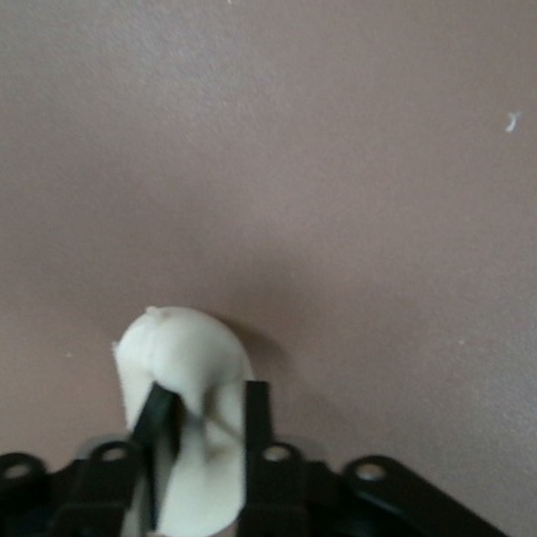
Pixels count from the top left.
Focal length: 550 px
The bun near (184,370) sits 3 centimetres from the gripper's fingertips.
